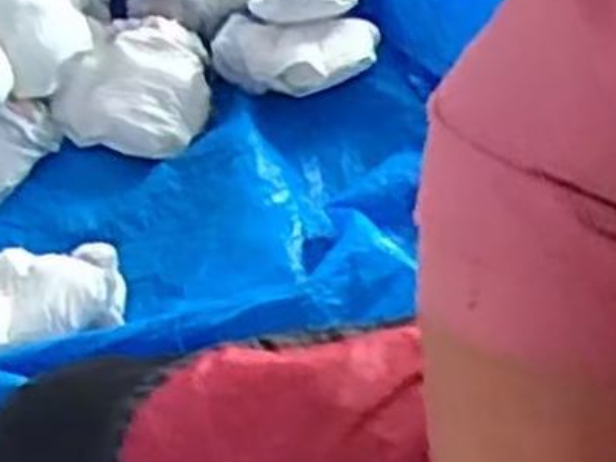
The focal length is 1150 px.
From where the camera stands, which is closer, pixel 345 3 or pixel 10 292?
pixel 10 292

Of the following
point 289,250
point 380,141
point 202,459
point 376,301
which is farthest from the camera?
point 380,141

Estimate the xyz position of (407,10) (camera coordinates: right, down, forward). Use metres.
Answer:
(0.106, -0.236, 1.236)

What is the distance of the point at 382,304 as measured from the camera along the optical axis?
0.936m

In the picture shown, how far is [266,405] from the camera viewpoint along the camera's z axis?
48.4cm

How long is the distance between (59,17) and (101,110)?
0.120 m

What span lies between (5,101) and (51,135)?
63 millimetres

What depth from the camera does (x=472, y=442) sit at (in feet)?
1.224

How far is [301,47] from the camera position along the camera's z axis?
4.039ft

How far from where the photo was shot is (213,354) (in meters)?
0.509

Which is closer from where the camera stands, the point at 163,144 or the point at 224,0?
the point at 163,144

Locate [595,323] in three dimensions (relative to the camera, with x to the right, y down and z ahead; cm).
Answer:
(9.0, 2.9, 36.1)

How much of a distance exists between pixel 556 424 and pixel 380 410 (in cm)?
12.8

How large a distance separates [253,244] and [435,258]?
696mm

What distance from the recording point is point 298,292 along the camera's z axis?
95.2cm

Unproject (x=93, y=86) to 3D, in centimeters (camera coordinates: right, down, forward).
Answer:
(-22.2, -15.0, 119.7)

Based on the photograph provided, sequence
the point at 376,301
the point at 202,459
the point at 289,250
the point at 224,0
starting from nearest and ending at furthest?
the point at 202,459
the point at 376,301
the point at 289,250
the point at 224,0

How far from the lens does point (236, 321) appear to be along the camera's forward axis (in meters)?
0.921

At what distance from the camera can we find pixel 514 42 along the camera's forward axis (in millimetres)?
359

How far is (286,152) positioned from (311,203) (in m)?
0.079

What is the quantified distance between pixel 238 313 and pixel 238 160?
0.827 feet

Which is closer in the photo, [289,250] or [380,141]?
[289,250]

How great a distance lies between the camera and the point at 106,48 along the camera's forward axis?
121.6cm
